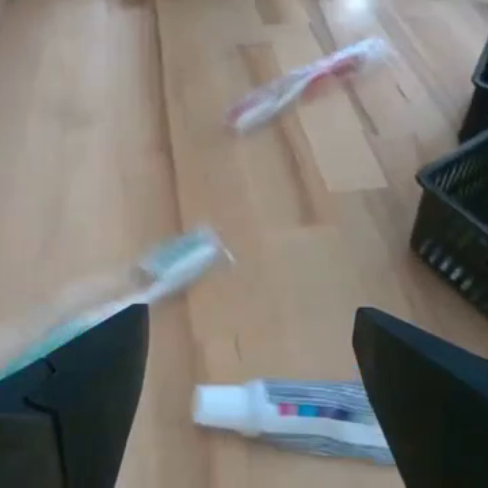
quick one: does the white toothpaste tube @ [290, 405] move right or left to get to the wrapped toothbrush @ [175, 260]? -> left
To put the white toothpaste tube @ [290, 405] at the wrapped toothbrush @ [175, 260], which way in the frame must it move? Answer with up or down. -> up
